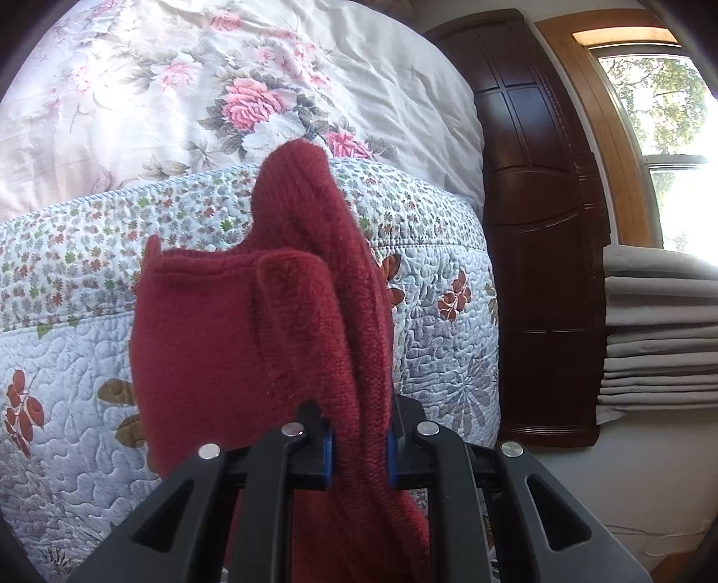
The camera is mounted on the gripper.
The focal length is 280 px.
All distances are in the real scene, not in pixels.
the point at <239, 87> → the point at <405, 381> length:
0.62 metres
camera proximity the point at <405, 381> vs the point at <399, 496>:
The point at <399, 496>
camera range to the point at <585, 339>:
0.66 metres
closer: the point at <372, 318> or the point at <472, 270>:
The point at <372, 318>
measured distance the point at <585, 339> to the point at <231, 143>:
1.07 metres
